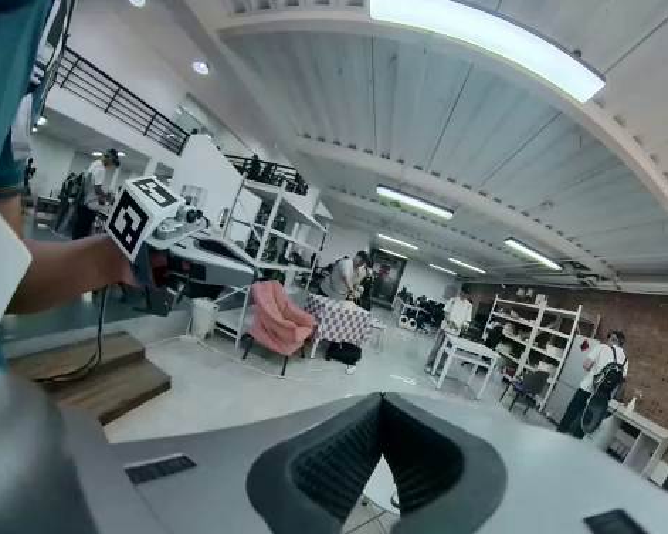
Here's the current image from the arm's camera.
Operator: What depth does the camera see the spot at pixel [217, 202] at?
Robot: 7.48m
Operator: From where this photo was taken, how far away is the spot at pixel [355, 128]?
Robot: 2.76m
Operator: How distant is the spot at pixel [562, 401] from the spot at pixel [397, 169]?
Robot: 4.95m
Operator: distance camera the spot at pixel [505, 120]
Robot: 1.42m
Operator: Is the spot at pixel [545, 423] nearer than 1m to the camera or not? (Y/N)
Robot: N
